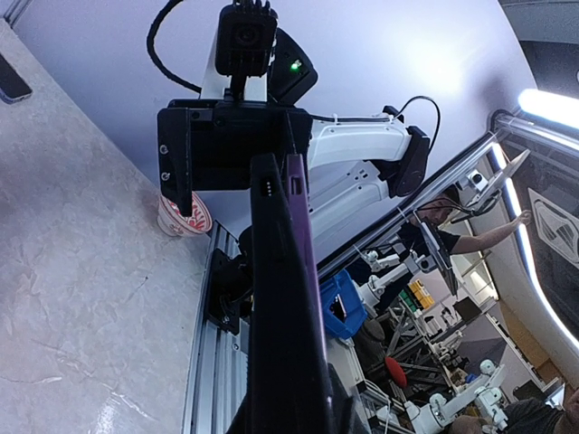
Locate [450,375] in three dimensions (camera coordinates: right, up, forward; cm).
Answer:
(168.9, -166.3, 279.7)

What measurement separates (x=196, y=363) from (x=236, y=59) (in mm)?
362

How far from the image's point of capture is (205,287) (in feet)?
1.724

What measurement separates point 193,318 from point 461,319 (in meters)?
3.691

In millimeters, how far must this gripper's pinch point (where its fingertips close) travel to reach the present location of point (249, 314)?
499

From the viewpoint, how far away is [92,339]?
0.270 m

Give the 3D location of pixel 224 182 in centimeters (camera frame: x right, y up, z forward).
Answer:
(-5.0, 2.7, 23.9)

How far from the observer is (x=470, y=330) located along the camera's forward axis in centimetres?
317.4

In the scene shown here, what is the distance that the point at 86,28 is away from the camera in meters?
0.504

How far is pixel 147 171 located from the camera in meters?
0.663

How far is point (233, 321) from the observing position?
1.652 feet

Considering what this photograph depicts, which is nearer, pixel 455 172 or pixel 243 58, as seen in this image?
pixel 243 58

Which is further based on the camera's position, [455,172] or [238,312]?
[455,172]

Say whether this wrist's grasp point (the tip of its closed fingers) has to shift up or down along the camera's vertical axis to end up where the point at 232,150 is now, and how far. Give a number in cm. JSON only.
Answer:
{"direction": "up", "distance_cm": 10.0}

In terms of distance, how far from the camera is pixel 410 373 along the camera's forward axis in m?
3.108

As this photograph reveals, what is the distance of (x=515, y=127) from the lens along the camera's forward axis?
629mm

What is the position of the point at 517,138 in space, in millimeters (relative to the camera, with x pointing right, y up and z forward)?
(575, 200, 651)

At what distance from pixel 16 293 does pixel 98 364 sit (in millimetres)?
107

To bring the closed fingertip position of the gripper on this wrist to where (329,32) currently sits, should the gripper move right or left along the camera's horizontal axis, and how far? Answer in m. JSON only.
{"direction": "right", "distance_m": 0.079}

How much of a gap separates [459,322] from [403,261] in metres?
3.101

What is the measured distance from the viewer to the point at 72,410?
196 millimetres

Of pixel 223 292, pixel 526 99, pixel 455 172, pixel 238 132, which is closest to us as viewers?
pixel 238 132

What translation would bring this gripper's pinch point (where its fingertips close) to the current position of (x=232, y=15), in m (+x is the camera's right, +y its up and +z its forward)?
(-0.035, 0.168, 0.064)

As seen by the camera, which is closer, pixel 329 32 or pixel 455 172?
pixel 329 32

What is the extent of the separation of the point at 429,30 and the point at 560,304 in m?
4.647

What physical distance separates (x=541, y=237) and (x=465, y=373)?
2146 millimetres

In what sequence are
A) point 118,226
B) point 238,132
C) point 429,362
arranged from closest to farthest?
point 238,132, point 118,226, point 429,362
